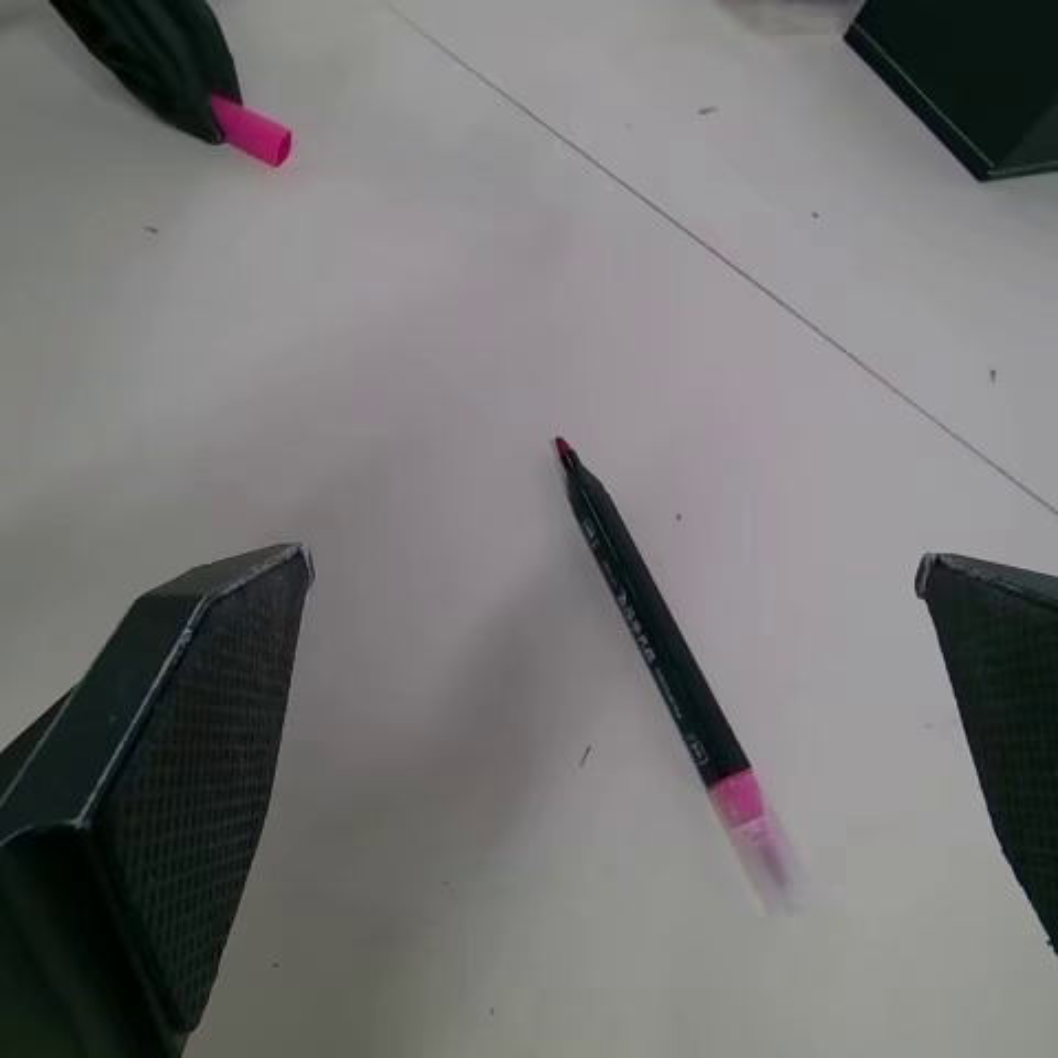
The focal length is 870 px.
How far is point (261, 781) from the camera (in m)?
0.085
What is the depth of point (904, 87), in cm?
47.3
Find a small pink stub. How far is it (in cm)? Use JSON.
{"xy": [250, 131], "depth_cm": 27.4}
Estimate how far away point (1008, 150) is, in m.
0.434
